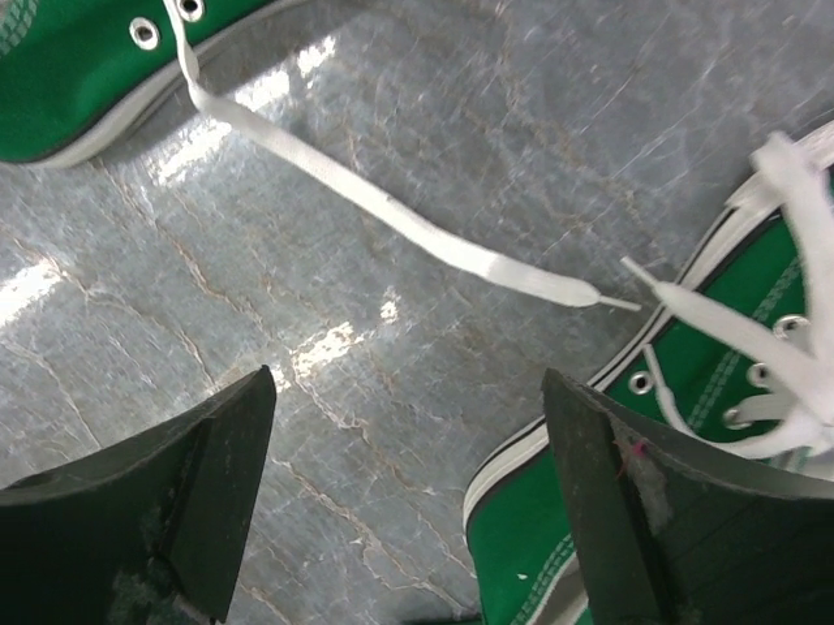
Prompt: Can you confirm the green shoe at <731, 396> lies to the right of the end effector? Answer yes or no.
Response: Yes

